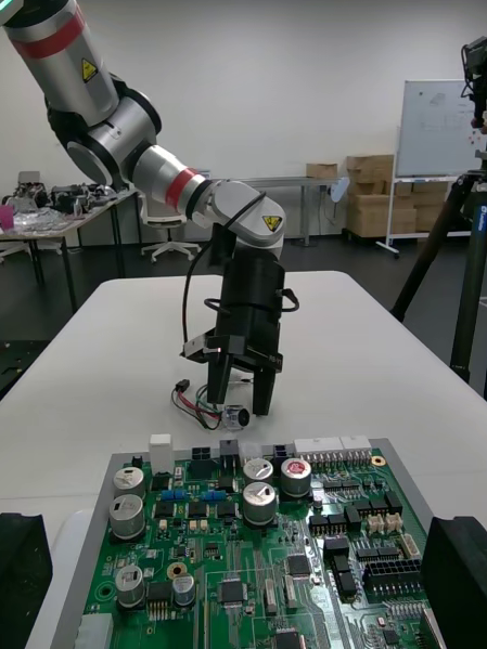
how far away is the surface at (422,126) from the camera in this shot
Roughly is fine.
Around 411 centimetres.
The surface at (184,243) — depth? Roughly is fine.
Close to 483 centimetres.
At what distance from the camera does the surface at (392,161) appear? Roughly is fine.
The surface at (392,161) sits about 480 centimetres away.
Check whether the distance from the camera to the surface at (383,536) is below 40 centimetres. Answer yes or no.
Yes
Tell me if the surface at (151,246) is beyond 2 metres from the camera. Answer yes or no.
Yes
